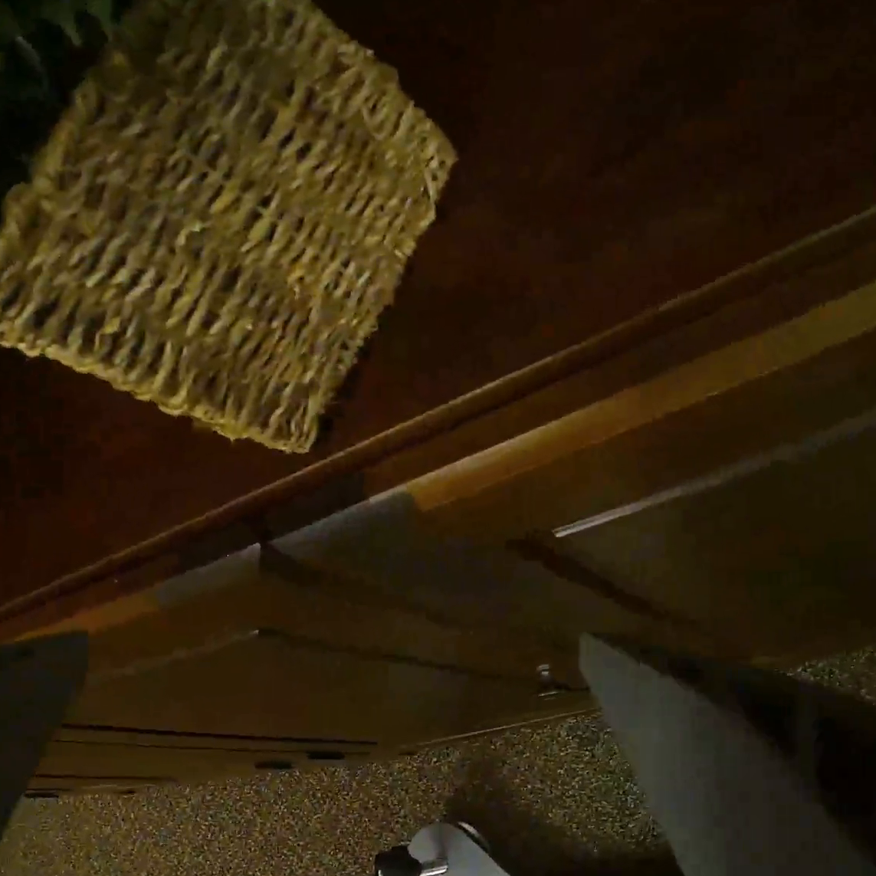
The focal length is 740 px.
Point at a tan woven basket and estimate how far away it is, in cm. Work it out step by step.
Pixel: (212, 228)
Edge pixels: (121, 389), (322, 14)
Size in the image = √((322 - 121)² + (389 - 14)²) = 425 px
Physical size ≈ 11.3 cm
Distance from the camera = focal length × physical size / size in the image = 740 × 11.3 / 425 = 19.7 cm
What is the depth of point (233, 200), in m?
0.20
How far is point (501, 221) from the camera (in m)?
0.23
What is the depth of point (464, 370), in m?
0.22
